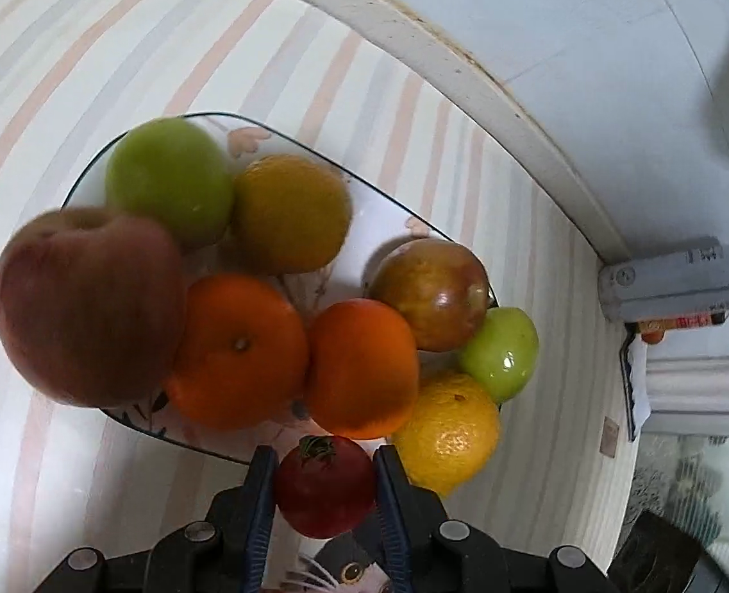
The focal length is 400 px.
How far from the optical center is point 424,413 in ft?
0.60

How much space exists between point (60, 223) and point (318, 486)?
4.15 inches

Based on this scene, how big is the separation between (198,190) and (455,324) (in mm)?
135

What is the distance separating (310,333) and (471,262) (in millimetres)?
94

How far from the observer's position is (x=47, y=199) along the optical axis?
0.474ft

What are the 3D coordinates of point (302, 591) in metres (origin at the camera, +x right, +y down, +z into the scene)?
(-0.033, 0.172, 0.182)

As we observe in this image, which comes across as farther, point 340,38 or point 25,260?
point 340,38

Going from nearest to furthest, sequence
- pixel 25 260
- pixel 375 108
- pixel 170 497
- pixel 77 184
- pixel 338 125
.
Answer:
pixel 25 260, pixel 77 184, pixel 170 497, pixel 338 125, pixel 375 108

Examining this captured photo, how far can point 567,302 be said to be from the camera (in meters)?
0.40

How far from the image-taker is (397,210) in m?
0.23

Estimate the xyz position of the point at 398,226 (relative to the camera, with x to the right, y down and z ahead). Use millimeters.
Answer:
(21, -42, 237)

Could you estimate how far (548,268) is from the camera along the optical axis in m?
0.38

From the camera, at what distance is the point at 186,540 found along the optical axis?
2.45 inches

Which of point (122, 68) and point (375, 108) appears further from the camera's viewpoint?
point (375, 108)

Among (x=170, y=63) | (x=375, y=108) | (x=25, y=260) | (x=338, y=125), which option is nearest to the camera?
(x=25, y=260)

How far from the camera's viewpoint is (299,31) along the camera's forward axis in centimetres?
25.1

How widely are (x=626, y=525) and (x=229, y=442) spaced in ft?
2.70

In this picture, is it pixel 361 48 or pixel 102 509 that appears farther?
pixel 361 48

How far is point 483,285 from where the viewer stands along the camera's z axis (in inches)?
8.09

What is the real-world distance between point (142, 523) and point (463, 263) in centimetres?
20.8

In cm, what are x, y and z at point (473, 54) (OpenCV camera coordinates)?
(10.1, -21.6, 29.3)

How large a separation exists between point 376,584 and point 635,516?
2.290 ft

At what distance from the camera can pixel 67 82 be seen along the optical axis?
6.05 inches
